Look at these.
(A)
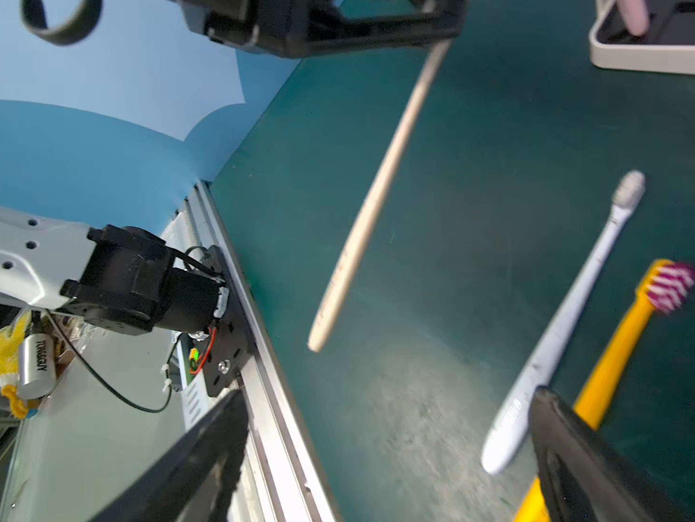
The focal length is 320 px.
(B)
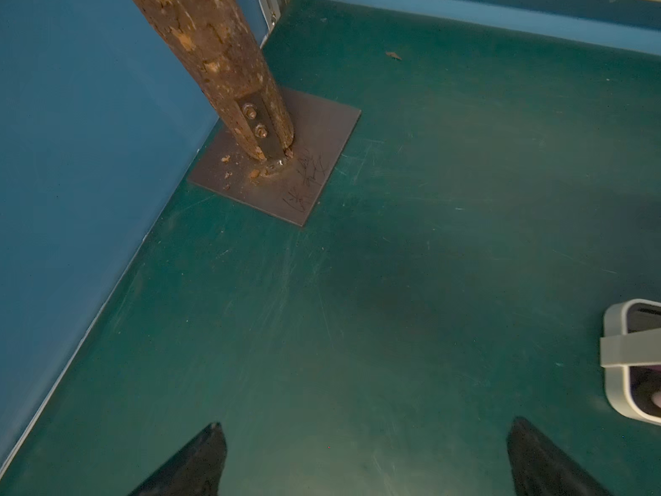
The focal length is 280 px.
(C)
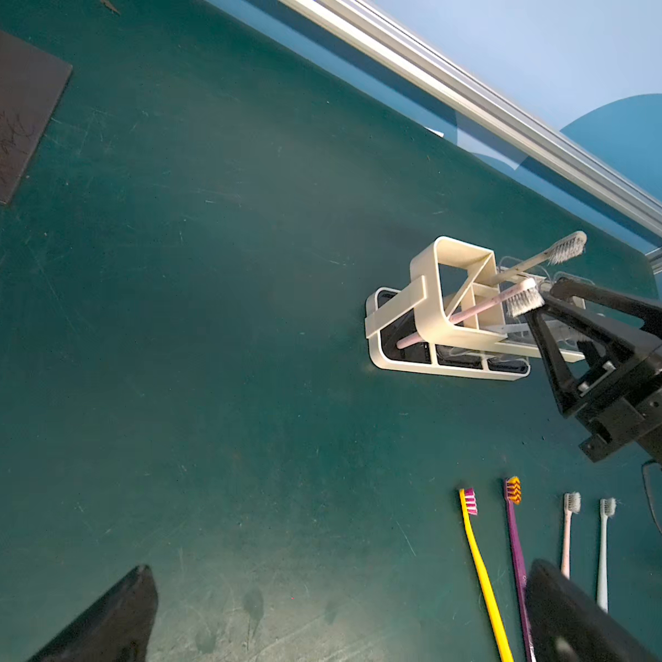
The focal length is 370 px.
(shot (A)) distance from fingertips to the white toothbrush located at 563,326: 14.1 cm
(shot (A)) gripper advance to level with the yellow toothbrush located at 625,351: 6.2 cm
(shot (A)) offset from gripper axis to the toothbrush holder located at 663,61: 18.8 cm to the right / 8.6 cm up
